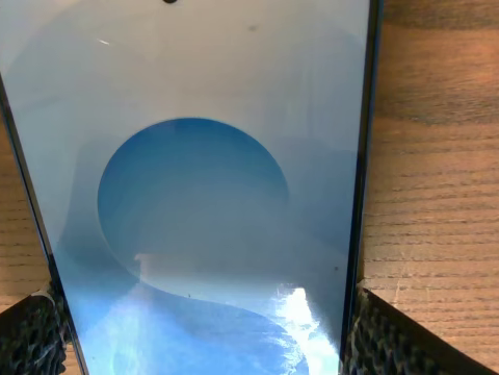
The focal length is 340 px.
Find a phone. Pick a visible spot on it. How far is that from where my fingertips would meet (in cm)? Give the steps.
Where the fingertips would meet: pixel (208, 307), depth ≈ 9.5 cm
Phone: pixel (186, 103), depth ≈ 7.1 cm
Forward = object depth - fingertip depth = 7.1 - 9.5 = -2.4 cm
Right of the fingertips ≈ -0.4 cm
Down from the fingertips ≈ -5.1 cm
Straight-line distance = sqrt(forward^2 + right^2 + down^2) = sqrt((-2.4)^2 + (-0.4)^2 + (-5.1)^2) = 5.7 cm
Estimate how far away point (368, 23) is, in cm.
6.5
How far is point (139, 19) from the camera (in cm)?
6.5
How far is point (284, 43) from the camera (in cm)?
6.6
